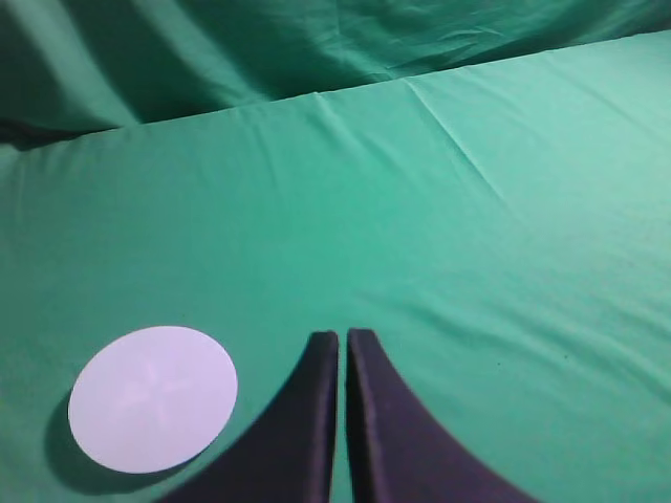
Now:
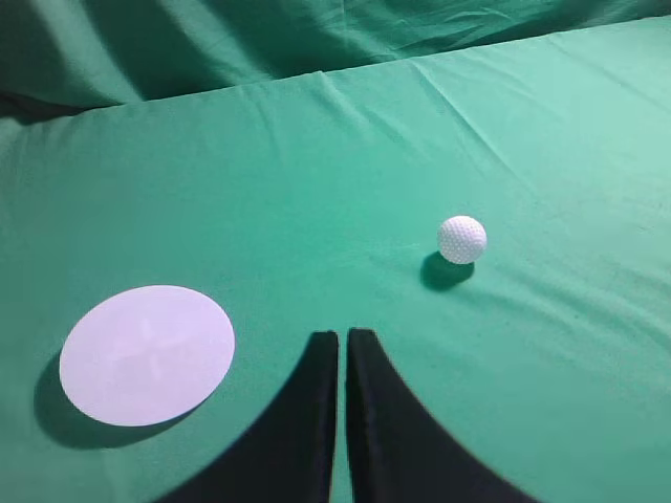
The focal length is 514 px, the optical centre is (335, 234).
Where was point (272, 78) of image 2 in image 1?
[268, 99]
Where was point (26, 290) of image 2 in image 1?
[32, 330]
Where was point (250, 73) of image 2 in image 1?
[246, 94]
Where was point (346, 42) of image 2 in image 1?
[341, 62]
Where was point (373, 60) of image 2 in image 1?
[368, 79]
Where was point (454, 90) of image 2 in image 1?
[448, 114]
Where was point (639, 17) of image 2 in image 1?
[635, 33]
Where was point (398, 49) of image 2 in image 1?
[393, 68]
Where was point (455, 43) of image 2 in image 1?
[449, 61]
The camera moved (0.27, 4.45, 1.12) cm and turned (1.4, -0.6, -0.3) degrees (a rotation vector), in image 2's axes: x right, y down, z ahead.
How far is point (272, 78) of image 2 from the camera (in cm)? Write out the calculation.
Match in image 1: (268, 99)
Lens distortion: small
With the camera's turn undone = (268, 99) rotated by (-1.4, 0.6, 0.3) degrees = (275, 112)
Disparity in y = 112 - 78 = 34 px
Pixels from centre = 112 - 234 = -122 px
Depth = (focal length × move down - pixels from centre × move ahead) / disparity = (514 × 4.45 - (-122) × 1.12) / 34 = (2287.3 - (-136.64)) / 34 = 2423.94 / 34 = 71.3 cm
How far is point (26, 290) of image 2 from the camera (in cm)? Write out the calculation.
Match in image 1: (32, 330)
Lens distortion: small
With the camera's turn undone = (32, 330) rotated by (-1.4, 0.6, 0.3) degrees = (37, 341)
Disparity in y = 341 - 290 = 51 px
Pixels from centre = 341 - 234 = 107 px
Depth = (focal length × move down - pixels from centre × move ahead) / disparity = (514 × 4.45 - 107 × 1.12) / 51 = (2287.3 - 119.84) / 51 = 2167.46 / 51 = 42.5 cm
